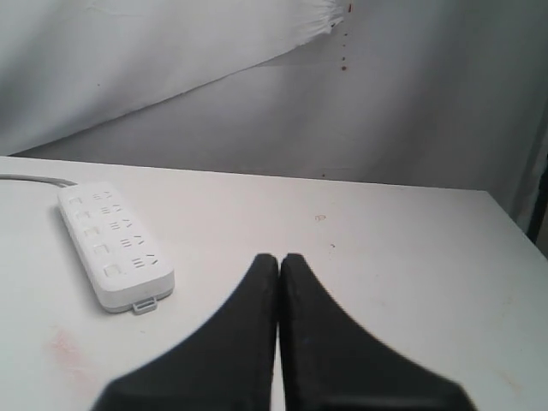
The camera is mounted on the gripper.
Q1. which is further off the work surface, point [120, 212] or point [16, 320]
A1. Point [120, 212]

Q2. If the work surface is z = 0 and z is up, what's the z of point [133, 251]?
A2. 1.1 inches

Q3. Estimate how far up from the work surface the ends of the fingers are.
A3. 8.0 inches

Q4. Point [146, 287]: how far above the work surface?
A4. 0.8 inches

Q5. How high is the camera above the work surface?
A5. 11.2 inches

